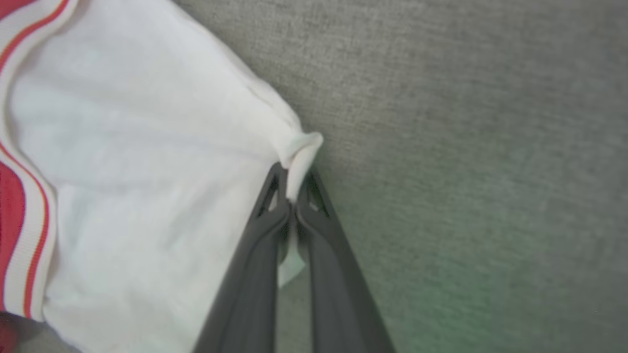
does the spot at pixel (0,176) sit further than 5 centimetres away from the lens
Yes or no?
Yes
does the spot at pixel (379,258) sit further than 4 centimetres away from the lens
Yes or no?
Yes
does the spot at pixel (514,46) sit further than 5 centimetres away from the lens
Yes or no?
Yes
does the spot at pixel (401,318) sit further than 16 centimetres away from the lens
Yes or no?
No
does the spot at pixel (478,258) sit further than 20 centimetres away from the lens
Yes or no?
No
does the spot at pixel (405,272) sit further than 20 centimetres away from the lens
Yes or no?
No
